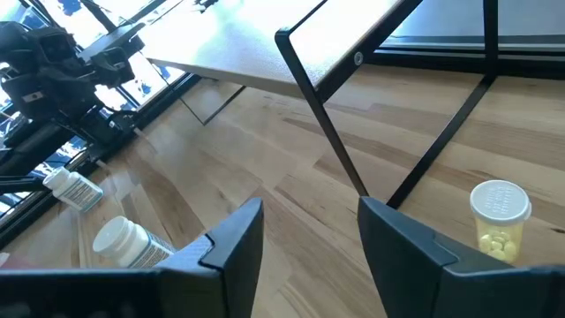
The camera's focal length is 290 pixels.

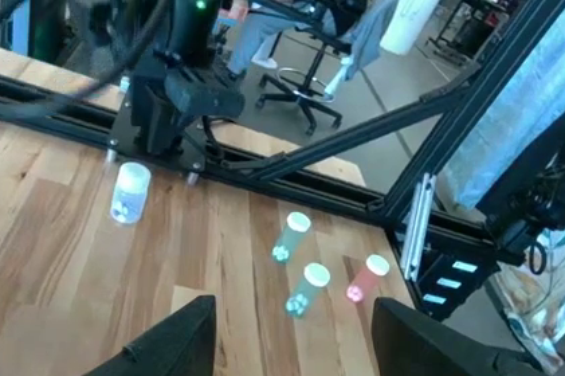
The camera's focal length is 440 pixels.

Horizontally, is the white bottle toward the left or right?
left
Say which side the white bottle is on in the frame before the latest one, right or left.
left
